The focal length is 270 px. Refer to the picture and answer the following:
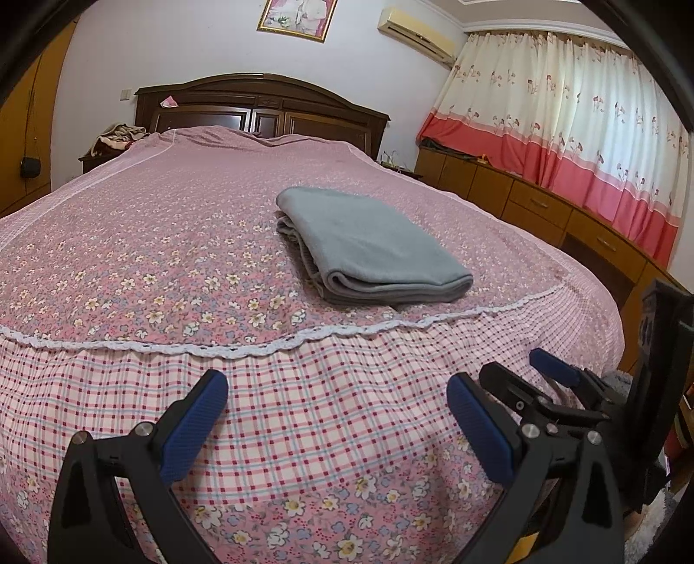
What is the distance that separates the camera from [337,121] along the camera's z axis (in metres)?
2.188

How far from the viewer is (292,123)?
6.768 feet

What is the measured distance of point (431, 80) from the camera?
7.400 feet

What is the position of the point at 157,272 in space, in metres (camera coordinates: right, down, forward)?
(-0.163, -0.022, 0.205)

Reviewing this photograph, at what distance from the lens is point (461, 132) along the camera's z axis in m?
2.247

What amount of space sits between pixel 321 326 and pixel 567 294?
1.675ft

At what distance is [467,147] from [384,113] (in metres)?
0.930

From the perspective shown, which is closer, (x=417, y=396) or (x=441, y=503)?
(x=441, y=503)

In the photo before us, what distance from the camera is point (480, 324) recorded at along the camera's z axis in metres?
0.247

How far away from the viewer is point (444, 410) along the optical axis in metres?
0.162

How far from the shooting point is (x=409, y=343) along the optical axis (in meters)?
0.206

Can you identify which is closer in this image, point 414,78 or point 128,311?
point 128,311

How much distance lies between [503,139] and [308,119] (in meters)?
1.907

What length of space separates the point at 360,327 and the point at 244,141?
187.4 cm

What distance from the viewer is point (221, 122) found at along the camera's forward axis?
1832mm

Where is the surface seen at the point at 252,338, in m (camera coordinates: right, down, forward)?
(-0.058, 0.029, 0.179)

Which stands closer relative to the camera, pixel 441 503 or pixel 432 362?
pixel 441 503
